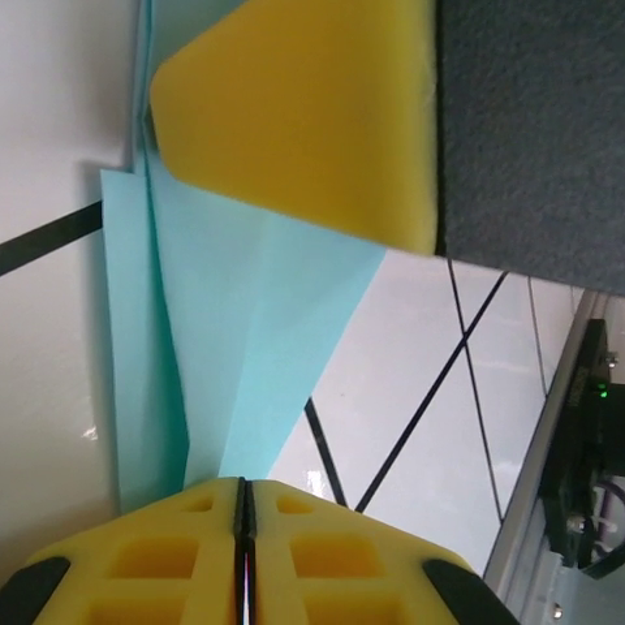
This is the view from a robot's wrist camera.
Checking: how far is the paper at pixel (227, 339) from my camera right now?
10.2 centimeters
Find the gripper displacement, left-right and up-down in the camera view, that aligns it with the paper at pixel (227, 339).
left: 0.3 centimeters and up: 2.3 centimeters
